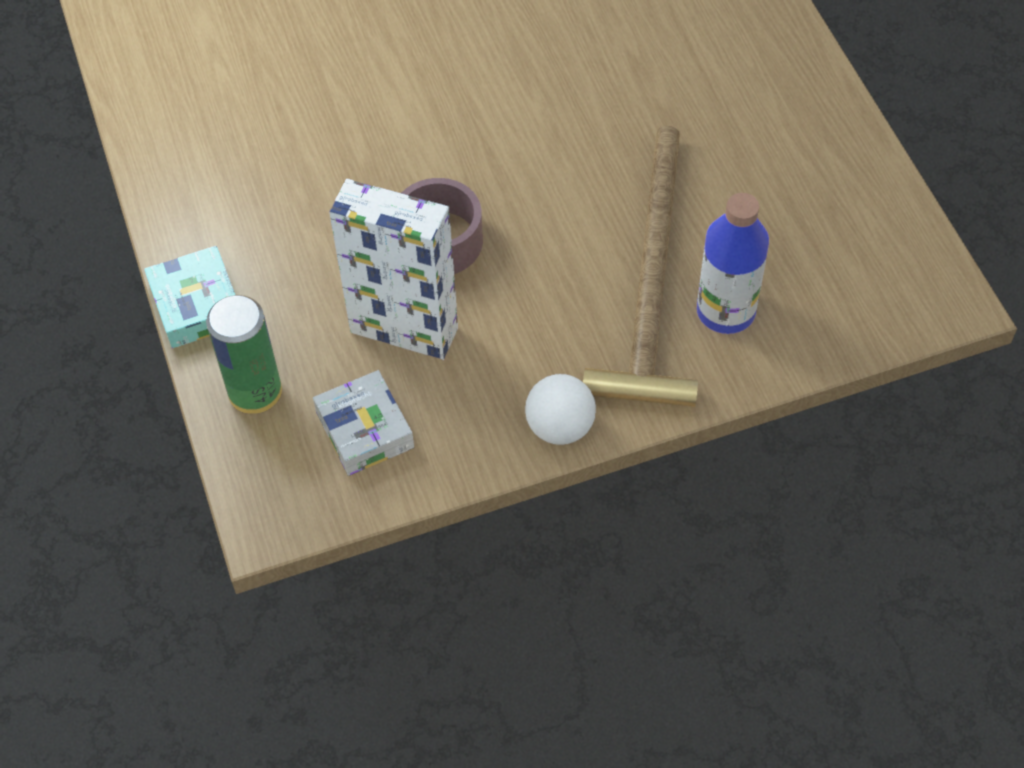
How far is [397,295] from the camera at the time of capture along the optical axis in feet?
5.261

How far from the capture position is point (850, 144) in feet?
5.945

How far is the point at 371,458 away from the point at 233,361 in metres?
0.159

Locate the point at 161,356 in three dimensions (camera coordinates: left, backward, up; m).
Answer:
(0.550, -2.646, 0.043)

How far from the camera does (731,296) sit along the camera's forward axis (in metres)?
1.630

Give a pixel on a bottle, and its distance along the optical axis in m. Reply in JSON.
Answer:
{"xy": [733, 267], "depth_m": 1.590}

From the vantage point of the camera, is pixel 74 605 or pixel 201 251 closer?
pixel 201 251

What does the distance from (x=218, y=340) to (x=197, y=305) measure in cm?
15.4

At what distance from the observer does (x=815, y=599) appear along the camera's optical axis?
240.6cm

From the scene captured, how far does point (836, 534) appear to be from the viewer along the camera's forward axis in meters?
2.460

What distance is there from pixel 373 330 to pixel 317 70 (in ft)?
1.218

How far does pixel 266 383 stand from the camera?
1.606 meters

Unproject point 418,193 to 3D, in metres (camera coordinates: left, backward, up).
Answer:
(0.096, -1.736, 0.196)

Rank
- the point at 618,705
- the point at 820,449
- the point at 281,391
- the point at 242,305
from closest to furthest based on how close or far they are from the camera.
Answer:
1. the point at 242,305
2. the point at 281,391
3. the point at 618,705
4. the point at 820,449

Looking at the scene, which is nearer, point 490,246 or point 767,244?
point 767,244

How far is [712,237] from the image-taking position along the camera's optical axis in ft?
5.222

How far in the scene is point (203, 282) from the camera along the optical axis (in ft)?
5.554

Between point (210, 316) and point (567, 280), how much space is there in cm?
38.1
